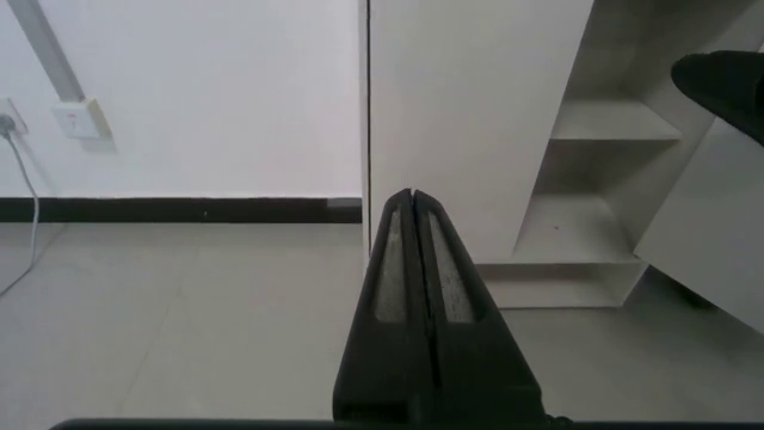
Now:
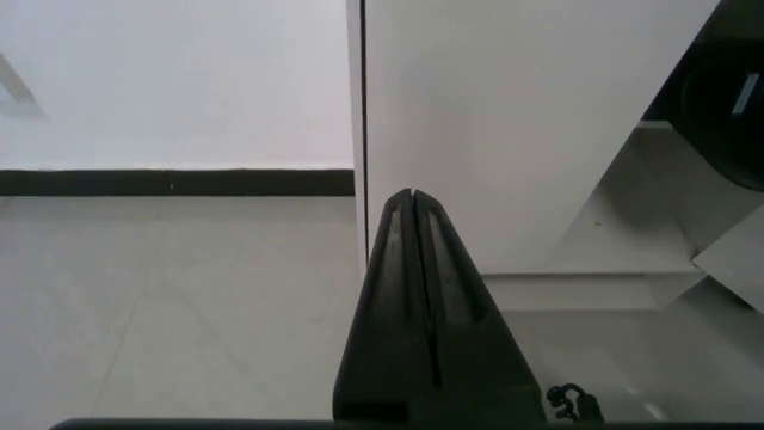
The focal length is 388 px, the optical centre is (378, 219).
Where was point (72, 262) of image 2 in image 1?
[118, 272]
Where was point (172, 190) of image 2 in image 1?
[205, 216]
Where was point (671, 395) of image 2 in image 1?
[633, 372]
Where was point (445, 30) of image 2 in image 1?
[419, 63]
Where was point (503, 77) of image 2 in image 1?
[457, 93]
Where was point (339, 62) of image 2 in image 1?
[347, 109]
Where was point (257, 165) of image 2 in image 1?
[278, 194]
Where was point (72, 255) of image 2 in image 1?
[118, 267]
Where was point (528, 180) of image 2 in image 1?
[485, 172]
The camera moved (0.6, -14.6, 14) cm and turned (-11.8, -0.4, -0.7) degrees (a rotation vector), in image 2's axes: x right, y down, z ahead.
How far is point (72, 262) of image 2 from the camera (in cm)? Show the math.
Same point in image 1: (118, 272)
Lens distortion: small
With the camera's turn undone = (118, 272) rotated by (11.8, 0.4, 0.7) degrees = (123, 189)
Shift in y = 189 − 262 = -73 px
Pixels from centre = 189 − 219 = -30 px
Depth = (focal length × move down − pixels from centre × move ahead) / shift = (388 × (-14.6) − (-30) × 14) / (-73) = (-5664.8 − (-420)) / (-73) = -5244.8 / (-73) = 71.8 cm
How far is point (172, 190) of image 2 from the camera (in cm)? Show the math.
Same point in image 1: (205, 216)
Lens distortion: small
With the camera's turn undone = (205, 216) rotated by (11.8, 0.4, 0.7) degrees = (205, 133)
Shift in y = 133 − 190 = -57 px
Pixels from centre = 133 − 219 = -86 px
Depth = (focal length × move down − pixels from centre × move ahead) / shift = (388 × (-14.6) − (-86) × 14) / (-57) = (-5664.8 − (-1204)) / (-57) = -4460.8 / (-57) = 78.3 cm
